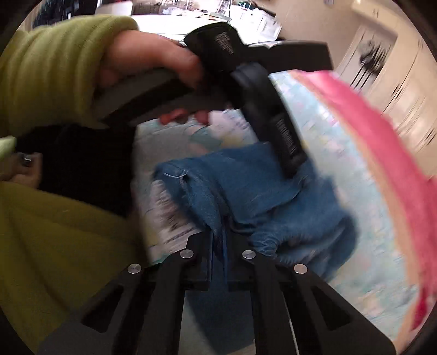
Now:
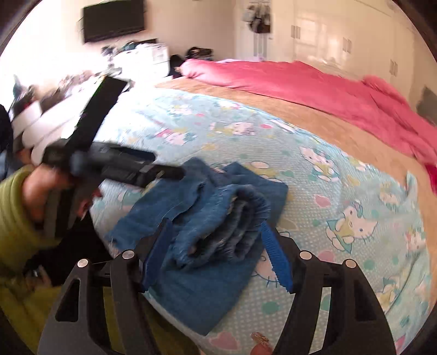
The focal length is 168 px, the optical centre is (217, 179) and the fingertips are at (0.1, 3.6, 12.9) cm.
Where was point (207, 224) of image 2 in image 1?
[307, 229]
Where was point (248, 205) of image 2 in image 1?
[344, 231]
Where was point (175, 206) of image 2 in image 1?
[277, 189]
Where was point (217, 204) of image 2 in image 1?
[323, 214]
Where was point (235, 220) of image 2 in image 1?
[331, 239]
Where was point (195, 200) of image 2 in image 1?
[296, 194]
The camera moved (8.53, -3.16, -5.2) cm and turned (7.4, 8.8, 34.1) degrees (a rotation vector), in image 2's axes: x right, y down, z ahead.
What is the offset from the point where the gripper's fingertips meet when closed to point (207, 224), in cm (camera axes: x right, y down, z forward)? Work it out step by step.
Match in image 1: (307, 229)
Lens distortion: too large to triangulate
Estimated depth ≈ 17.1 cm
Right of the camera = (x - centre x) × depth / focal length = (207 - 217) × 17.1 / 168 = -1.0 cm
Down from the camera = (y - centre y) × depth / focal length = (224 - 179) × 17.1 / 168 = 4.6 cm
Offset = (right, down, depth) - fingertips = (-1.0, 4.6, 17.1) - (0.1, 3.6, 12.9) = (-1.1, 1.0, 4.2) cm
Would the fingertips close on that exact spot? no
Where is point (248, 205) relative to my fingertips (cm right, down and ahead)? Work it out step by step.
Match in image 1: (344, 231)
Lens distortion: too large to triangulate
Estimated depth ≈ 19.8 cm
Right of the camera = (x - centre x) × depth / focal length = (248 - 217) × 19.8 / 168 = 3.7 cm
Down from the camera = (y - centre y) × depth / focal length = (205 - 179) × 19.8 / 168 = 3.1 cm
Offset = (right, down, depth) - fingertips = (3.7, 3.1, 19.8) - (0.1, 3.6, 12.9) = (3.6, -0.5, 6.9) cm
Would the fingertips close on that exact spot? no
